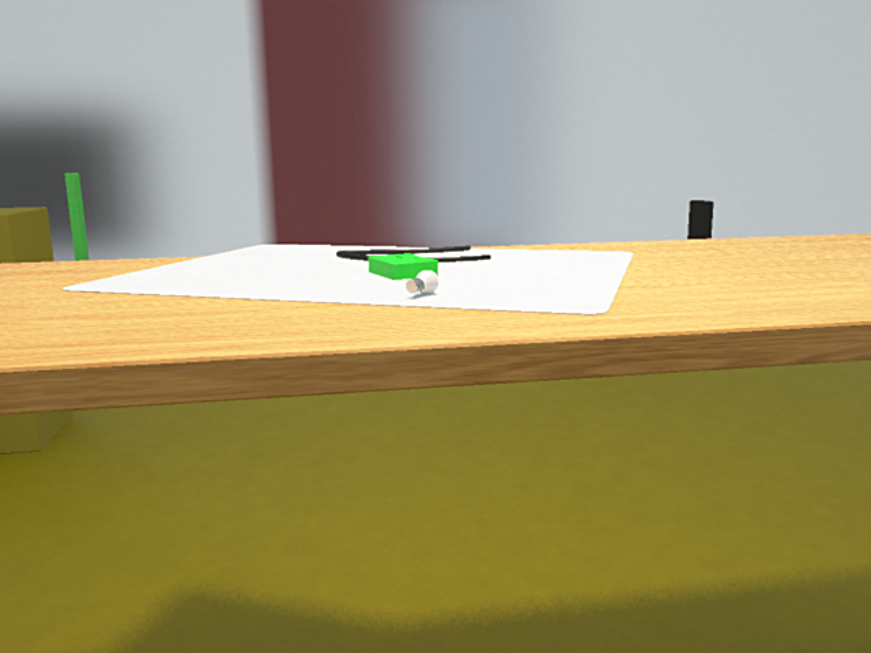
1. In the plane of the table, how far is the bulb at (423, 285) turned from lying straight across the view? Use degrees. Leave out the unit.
57
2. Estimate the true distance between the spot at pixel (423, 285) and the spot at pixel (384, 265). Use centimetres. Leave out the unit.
11.8
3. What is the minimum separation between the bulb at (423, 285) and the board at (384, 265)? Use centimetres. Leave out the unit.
7.3
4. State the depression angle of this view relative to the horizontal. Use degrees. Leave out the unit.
13
